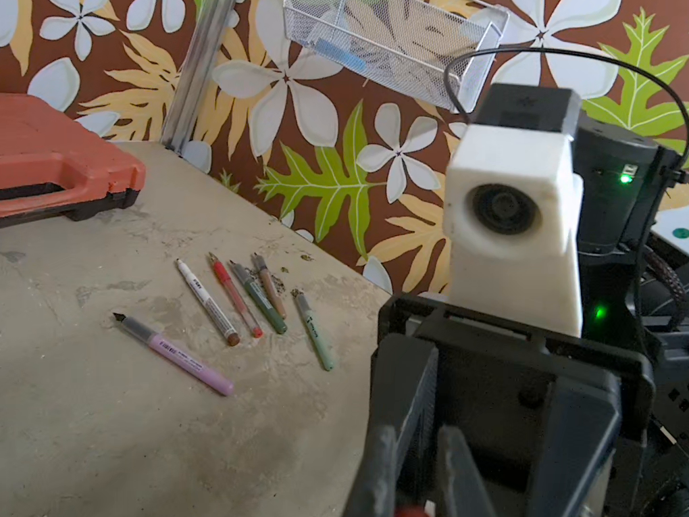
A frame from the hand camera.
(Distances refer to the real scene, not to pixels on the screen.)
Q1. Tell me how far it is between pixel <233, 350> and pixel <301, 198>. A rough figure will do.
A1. about 385 millimeters

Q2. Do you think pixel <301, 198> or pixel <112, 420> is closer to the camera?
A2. pixel <112, 420>

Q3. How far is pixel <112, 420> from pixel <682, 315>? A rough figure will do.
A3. about 384 millimeters

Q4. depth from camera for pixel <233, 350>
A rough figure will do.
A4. about 470 millimeters

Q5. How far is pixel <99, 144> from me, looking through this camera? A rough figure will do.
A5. about 569 millimeters

